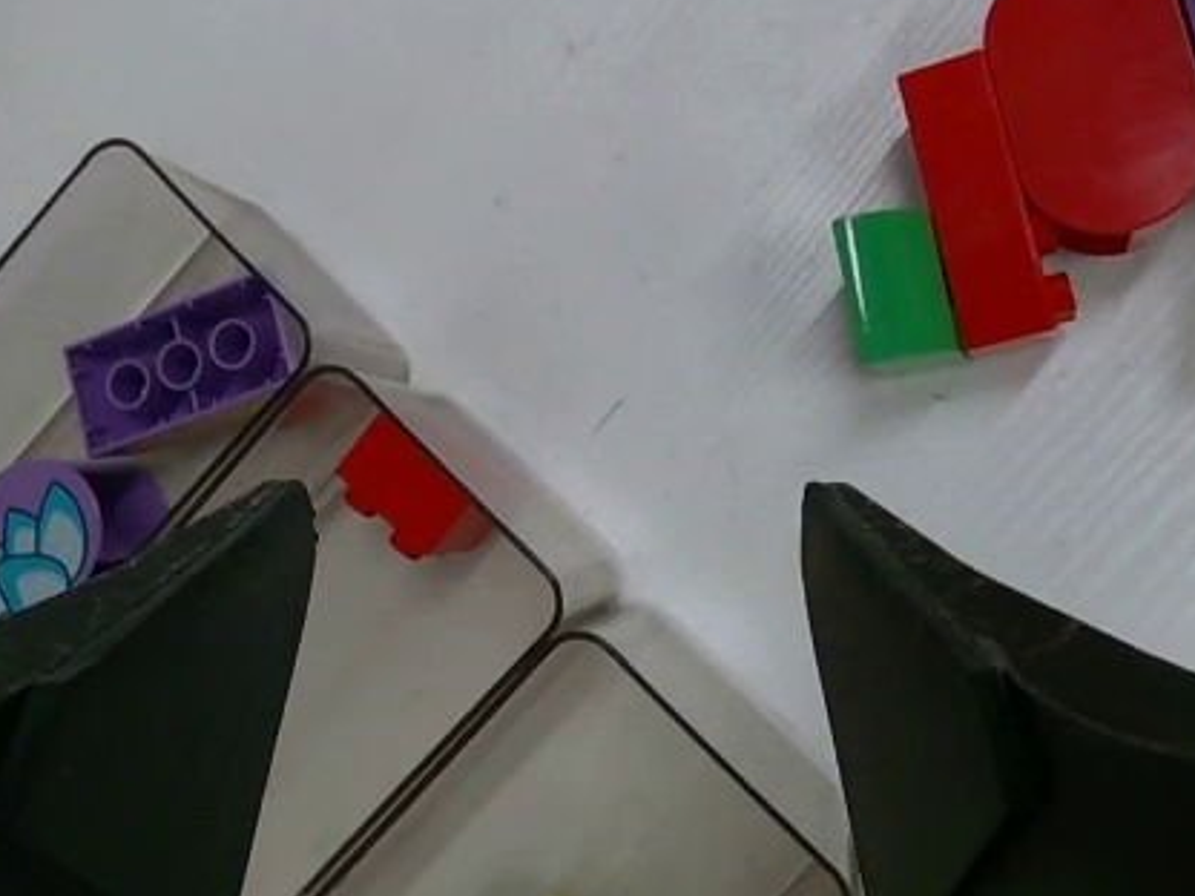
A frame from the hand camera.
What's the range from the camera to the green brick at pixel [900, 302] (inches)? 9.3 in.
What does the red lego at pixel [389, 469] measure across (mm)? 19 mm.
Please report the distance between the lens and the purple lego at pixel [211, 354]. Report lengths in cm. 28.9 cm.
